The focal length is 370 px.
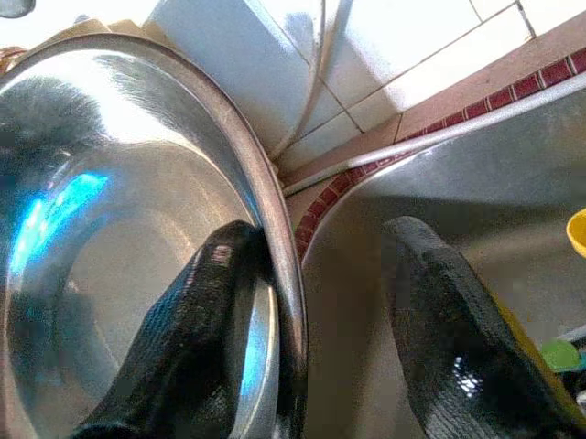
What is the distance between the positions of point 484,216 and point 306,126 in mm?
228

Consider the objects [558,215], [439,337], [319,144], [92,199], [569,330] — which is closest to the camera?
[439,337]

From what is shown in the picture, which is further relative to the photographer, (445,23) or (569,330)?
(445,23)

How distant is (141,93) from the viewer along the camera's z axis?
123 mm

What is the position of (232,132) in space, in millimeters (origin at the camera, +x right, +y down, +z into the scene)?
(-14, -20, 89)

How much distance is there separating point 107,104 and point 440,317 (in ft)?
0.429

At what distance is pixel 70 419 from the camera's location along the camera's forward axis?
0.144 meters

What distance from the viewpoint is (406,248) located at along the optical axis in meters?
0.078

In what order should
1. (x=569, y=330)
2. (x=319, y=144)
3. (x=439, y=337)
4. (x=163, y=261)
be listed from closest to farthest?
(x=439, y=337), (x=163, y=261), (x=569, y=330), (x=319, y=144)

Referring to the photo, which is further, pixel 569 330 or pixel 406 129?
pixel 406 129

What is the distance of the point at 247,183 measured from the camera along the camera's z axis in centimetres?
8.7

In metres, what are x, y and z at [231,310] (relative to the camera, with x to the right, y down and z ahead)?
(-0.011, 0.017, 0.067)

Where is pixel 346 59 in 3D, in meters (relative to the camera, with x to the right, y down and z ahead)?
(0.058, -0.166, 0.387)

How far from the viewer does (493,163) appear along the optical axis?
12.23 inches

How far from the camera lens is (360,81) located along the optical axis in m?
0.397

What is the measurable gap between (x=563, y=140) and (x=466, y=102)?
0.081 metres

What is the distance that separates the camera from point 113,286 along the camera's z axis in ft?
0.487

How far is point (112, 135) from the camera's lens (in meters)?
0.145

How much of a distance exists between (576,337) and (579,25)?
238 millimetres

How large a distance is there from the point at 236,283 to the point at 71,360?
0.127 meters

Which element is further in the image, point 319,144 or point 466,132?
point 319,144

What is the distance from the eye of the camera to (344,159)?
42.2 cm

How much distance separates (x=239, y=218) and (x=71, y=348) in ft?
0.344
